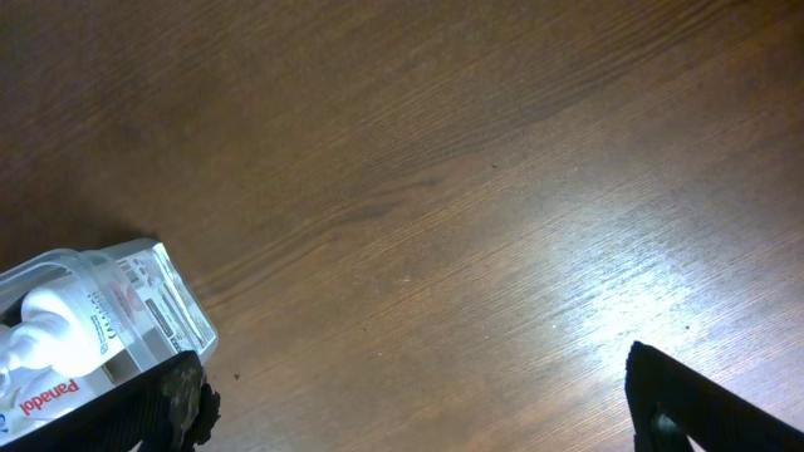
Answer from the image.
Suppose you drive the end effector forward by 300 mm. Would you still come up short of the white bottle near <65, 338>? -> No.
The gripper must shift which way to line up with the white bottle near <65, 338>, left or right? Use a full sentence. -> Compared with the jaws, the white bottle near <65, 338> is off to the left.
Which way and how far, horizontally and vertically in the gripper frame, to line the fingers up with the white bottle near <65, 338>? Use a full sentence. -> Aligning the claw with the white bottle near <65, 338> in the gripper's frame takes 202 mm left and 93 mm down.
